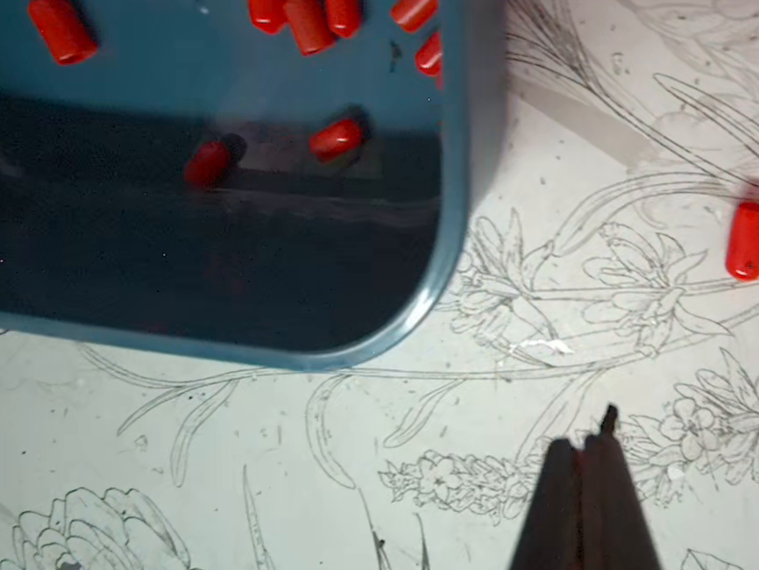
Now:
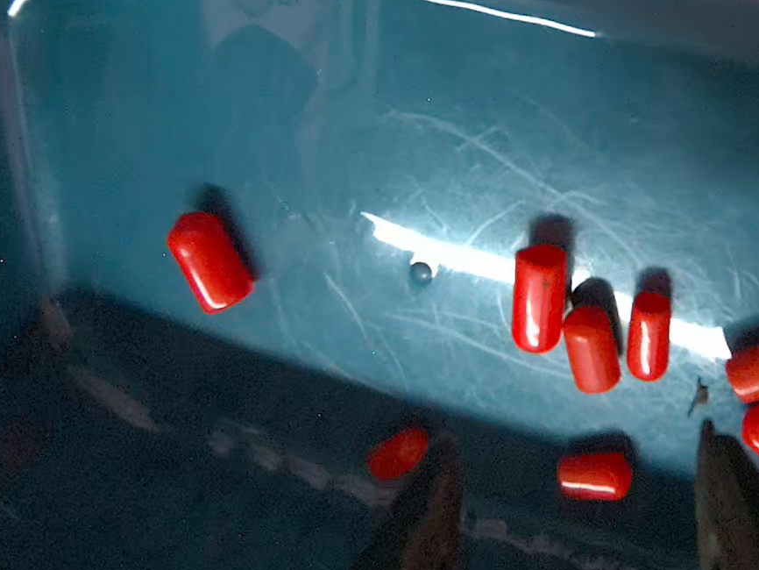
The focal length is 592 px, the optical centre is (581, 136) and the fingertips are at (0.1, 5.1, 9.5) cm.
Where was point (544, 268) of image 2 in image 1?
out of view
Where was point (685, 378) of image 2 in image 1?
[380, 39]
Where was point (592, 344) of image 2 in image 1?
[301, 10]
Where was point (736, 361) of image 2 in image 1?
[398, 4]
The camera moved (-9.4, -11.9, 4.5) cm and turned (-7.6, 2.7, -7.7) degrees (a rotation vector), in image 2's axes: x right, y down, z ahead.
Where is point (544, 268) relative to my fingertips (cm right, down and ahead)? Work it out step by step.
Match in image 1: out of view, so can't triangulate
Estimated depth ≈ 13.4 cm
Right of the camera ≈ -0.8 cm
Down from the camera ≈ 2.8 cm
Offset = (right, down, depth) - fingertips = (-0.8, 2.8, 13.4) - (0.1, 5.1, 9.5) = (-0.9, -2.3, 3.9) cm
Would the fingertips close on that exact spot? no
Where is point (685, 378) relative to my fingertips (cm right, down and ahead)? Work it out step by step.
Match in image 1: (380, 39)
Lens distortion: small
Without the rotation = (380, 39) rotated by (7.6, -2.7, 7.7) degrees = (362, -76)
Shift in y = -76 - 378 = -454 px
Pixels from centre = -76 - 136 = -212 px
Depth = (focal length · move down - pixels from centre · move ahead) / shift = (592 · (-11.9) - (-212) · 4.5) / (-454) = (-7044.8 - (-954)) / (-454) = -6090.8 / (-454) = 13.4 cm
Right of the camera ≈ 2.4 cm
Down from the camera ≈ 5.1 cm
Offset = (right, down, depth) - fingertips = (2.4, 5.1, 13.4) - (0.1, 5.1, 9.5) = (2.3, 0.0, 3.9) cm
Would the fingertips close on that exact spot? no
